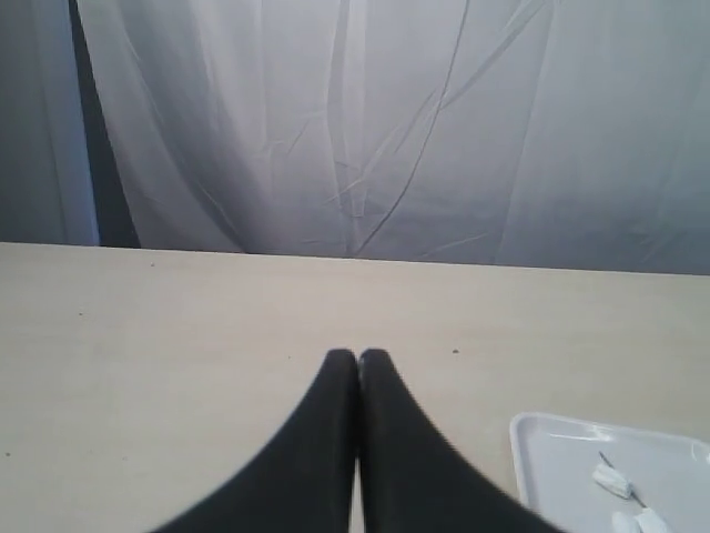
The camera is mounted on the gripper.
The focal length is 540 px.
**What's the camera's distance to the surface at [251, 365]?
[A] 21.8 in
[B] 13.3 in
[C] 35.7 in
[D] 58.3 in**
A

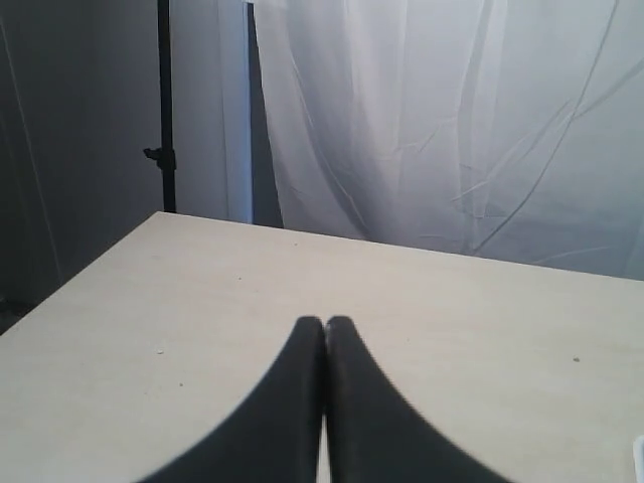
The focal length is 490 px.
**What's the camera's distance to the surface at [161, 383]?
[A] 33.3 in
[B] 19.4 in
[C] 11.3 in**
B

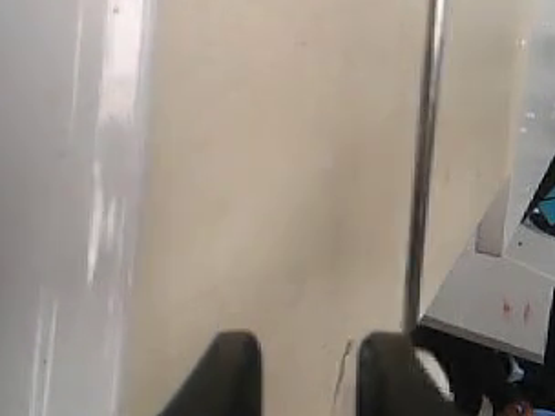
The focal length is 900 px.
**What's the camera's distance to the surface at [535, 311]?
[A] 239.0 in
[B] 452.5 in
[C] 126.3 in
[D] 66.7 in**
D

